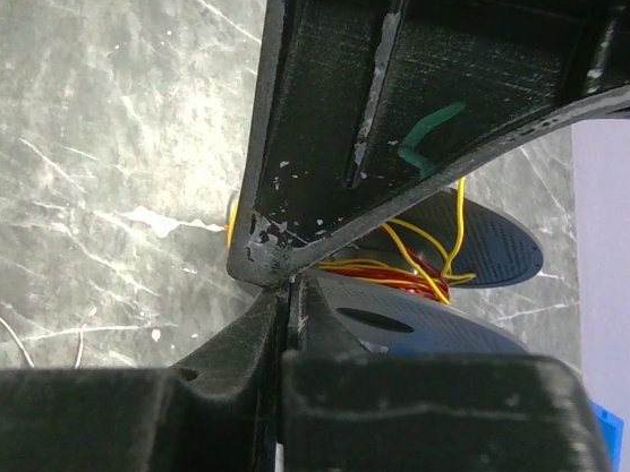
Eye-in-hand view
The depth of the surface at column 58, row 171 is 33.1 cm.
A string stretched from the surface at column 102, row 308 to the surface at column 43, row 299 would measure 3.7 cm.
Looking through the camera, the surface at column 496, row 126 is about 9.9 cm away.
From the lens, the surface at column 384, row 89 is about 10.0 cm away.
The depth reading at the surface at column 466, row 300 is 54.5 cm.
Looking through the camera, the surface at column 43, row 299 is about 31.9 cm away.
